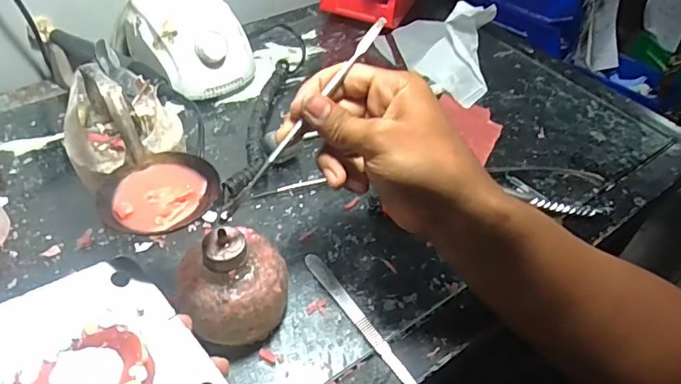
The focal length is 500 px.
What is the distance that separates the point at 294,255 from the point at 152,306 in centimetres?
13.8

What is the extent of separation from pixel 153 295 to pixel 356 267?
0.16m

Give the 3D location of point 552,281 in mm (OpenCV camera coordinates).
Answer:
(137, 57, 323)

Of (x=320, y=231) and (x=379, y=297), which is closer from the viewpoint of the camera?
(x=379, y=297)

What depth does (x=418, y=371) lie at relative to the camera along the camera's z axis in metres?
0.35

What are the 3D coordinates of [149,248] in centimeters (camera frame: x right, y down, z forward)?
(-15.4, 4.5, 40.5)

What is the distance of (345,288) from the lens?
38.8 cm

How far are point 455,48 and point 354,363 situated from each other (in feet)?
1.28

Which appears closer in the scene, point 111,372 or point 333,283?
point 111,372

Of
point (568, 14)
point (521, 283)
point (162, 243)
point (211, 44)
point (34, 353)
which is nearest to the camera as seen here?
point (34, 353)

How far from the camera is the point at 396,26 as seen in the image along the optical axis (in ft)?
2.14

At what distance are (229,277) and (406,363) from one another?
137 mm

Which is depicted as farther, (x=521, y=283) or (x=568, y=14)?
(x=568, y=14)

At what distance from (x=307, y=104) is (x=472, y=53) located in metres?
0.35

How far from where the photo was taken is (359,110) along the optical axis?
34.0 centimetres

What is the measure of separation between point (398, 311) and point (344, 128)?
15.1 centimetres

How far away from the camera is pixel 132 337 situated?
0.868 ft

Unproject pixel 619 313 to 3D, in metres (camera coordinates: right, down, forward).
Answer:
(0.182, 0.079, 0.327)

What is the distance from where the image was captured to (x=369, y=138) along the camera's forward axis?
298 mm

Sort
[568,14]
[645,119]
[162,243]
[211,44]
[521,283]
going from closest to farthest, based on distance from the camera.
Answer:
[521,283], [162,243], [211,44], [645,119], [568,14]

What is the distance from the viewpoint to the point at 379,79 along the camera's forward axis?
328 mm

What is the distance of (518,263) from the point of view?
0.32 m

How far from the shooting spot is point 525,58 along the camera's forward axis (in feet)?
2.07
